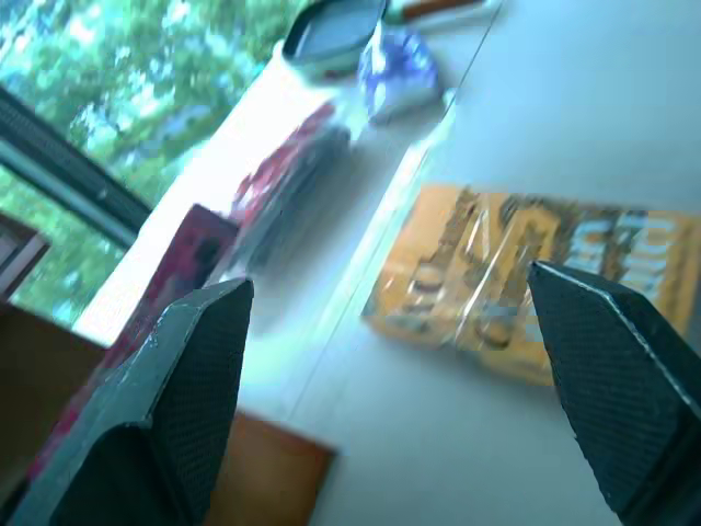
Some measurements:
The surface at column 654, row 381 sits 61 mm from the camera.
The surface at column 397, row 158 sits 427 mm from the camera.
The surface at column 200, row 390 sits 70 mm from the camera.
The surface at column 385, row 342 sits 329 mm from the camera.
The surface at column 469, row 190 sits 337 mm from the camera.
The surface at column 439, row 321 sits 293 mm from the camera.
